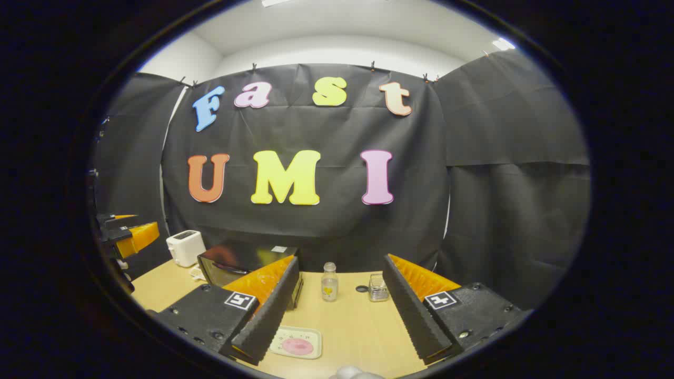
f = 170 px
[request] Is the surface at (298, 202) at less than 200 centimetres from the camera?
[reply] Yes.
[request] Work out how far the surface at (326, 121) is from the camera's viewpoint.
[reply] 87.1 centimetres.
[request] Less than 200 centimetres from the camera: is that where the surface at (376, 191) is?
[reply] Yes.
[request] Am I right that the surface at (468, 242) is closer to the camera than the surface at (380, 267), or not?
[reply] Yes.
